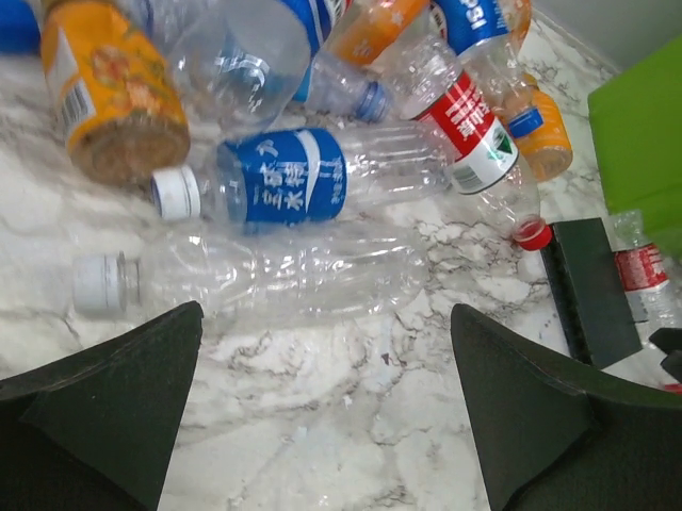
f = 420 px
(1) How far off is the spot at <432, 70> from whoever took this picture? No need to be exact.
Solution: 13 inches.
(2) I want to know how far the spot at <63, 102> is from the spot at <265, 393>. No need to be exact.
Solution: 8 inches.
(3) Say the depth of the spot at <661, 99>. No need to be exact.
Solution: 20 inches.
(4) Please verify whether the lens is less than 10 inches from the spot at <467, 332>. (Y/N)
Solution: Y.
(5) quick q: the spot at <361, 83> farther from cam than the spot at <63, 102>? (Y/N)
Solution: Y.
(6) Depth of the spot at <265, 393> from the viewer? No need to be exact.
Solution: 11 inches.
(7) Estimate how far from the lens the spot at <110, 262> is. No need to be exact.
Solution: 8 inches.
(8) What is the true 3D distance from the spot at <661, 99> to the spot at <361, 83>? No need to be exact.
Solution: 16 inches.
